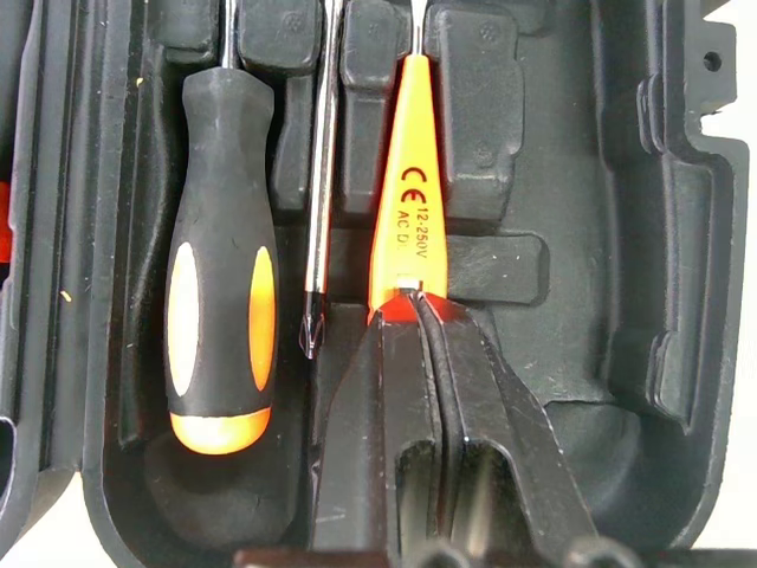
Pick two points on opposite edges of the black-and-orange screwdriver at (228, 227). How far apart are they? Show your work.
Actual span ~ 2.0 cm
Opposite edges: (176, 226), (273, 228)
Span in pixels = sqrt((273 - 176)**2 + (228 - 226)**2) = 97 px
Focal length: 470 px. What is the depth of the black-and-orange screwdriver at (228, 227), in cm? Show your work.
Distance from the camera = focal length * actual span / span in pixels = 470 * 2.0 / 97 = 9.7 cm
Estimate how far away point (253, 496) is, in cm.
10.8
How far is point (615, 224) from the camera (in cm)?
12.3
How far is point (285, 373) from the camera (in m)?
0.11
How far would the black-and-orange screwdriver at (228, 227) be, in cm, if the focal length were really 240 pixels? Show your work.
Distance from the camera = focal length * actual span / span in pixels = 240 * 2.0 / 97 = 4.9 cm
